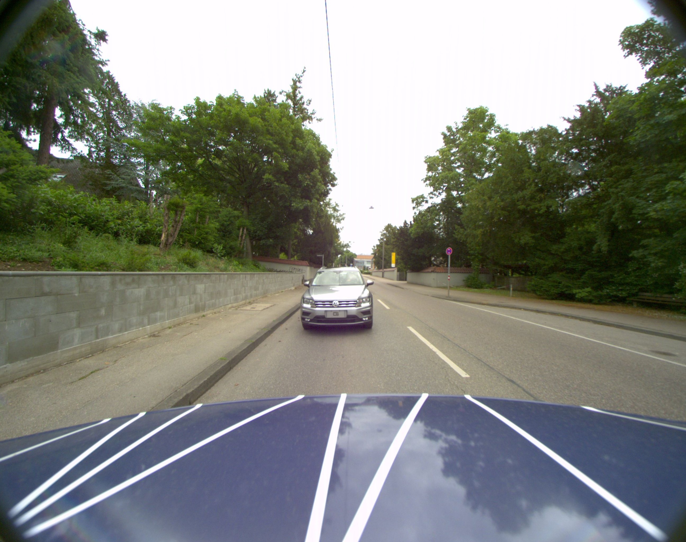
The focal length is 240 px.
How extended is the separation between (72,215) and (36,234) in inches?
41.3

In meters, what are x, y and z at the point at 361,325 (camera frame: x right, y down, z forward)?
(0.38, 1.20, 5.54)

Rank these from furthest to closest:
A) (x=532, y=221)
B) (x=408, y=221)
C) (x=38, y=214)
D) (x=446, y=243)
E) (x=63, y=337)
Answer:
(x=408, y=221), (x=446, y=243), (x=532, y=221), (x=38, y=214), (x=63, y=337)

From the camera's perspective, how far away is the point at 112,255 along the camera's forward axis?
6456 mm

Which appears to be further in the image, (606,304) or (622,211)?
(606,304)

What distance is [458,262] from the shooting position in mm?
24277

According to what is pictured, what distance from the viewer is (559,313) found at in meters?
9.78

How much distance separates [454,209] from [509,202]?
33.9ft

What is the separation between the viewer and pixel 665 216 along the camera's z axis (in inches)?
289

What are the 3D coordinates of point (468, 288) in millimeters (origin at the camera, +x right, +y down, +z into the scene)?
(11446, 1336, 22314)

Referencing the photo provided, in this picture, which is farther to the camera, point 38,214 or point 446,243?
point 446,243

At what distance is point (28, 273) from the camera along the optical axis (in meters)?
4.32

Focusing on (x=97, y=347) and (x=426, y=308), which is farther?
(x=426, y=308)

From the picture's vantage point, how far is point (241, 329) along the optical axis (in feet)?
20.5

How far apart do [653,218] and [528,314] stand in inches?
184

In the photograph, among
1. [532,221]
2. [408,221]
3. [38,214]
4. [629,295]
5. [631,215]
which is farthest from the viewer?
[408,221]

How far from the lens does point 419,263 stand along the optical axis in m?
26.3

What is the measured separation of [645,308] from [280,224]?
21252 millimetres

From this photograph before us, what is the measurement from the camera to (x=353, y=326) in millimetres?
5472

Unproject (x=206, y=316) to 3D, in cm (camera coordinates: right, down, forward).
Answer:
(-390, 121, 684)

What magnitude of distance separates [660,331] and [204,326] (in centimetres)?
1281

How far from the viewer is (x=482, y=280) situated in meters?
22.0

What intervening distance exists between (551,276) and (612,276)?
263 centimetres
